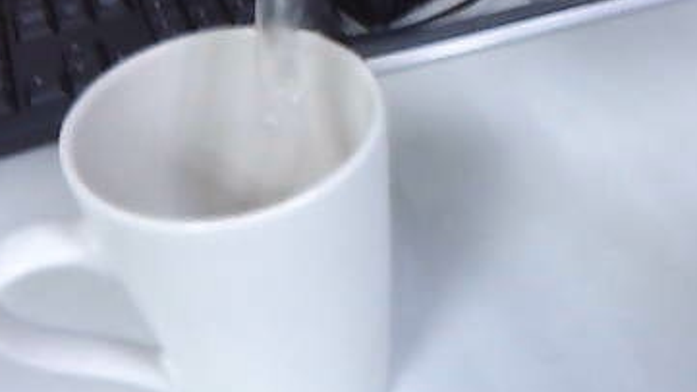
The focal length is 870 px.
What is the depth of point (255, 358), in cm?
24.5
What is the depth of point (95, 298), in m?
0.35
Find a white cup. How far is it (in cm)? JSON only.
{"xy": [261, 354], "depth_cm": 24.4}
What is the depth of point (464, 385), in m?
0.31
